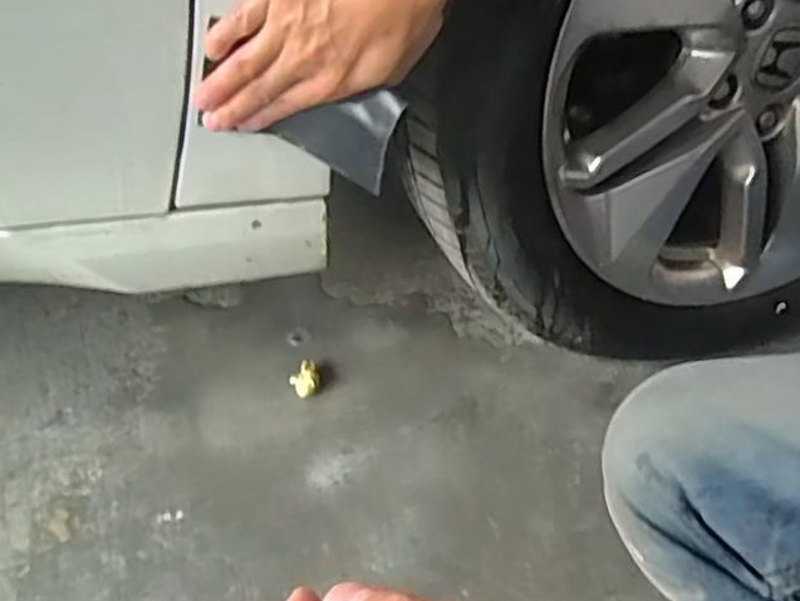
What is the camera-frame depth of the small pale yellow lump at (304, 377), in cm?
73.4
